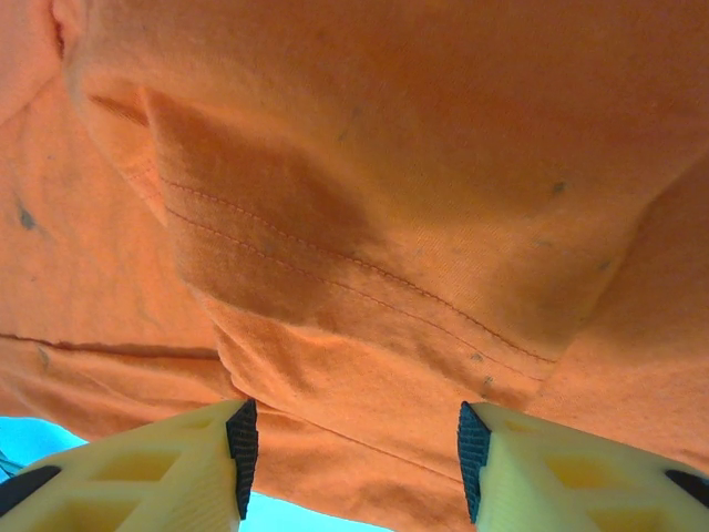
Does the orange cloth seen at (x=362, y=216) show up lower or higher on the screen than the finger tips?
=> higher
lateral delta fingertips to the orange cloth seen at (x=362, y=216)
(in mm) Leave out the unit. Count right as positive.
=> 1
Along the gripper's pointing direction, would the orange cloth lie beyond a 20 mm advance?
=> yes
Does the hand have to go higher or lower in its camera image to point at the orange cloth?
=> up
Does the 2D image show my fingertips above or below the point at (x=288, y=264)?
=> below
